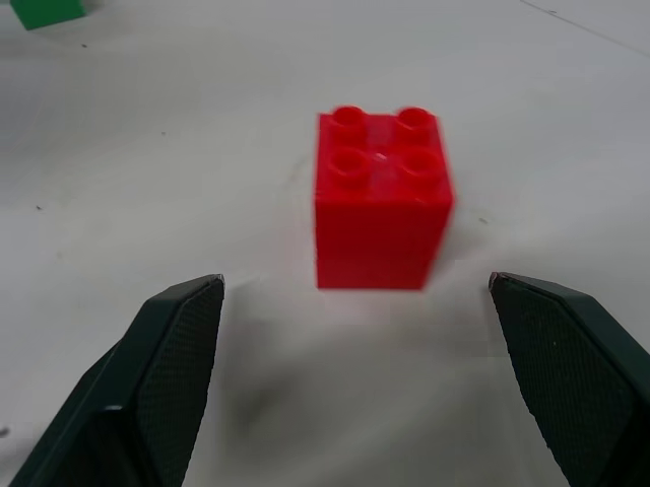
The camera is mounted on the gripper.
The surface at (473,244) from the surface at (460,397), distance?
Looks like 4.3 centimetres.
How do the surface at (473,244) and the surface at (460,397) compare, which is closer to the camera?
The surface at (460,397), by the look of it.
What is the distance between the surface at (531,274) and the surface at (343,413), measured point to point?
Best guess: 6.0 centimetres.
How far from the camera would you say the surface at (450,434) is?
About 8.0 centimetres from the camera.
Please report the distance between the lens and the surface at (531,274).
Its depth is about 10.4 centimetres.
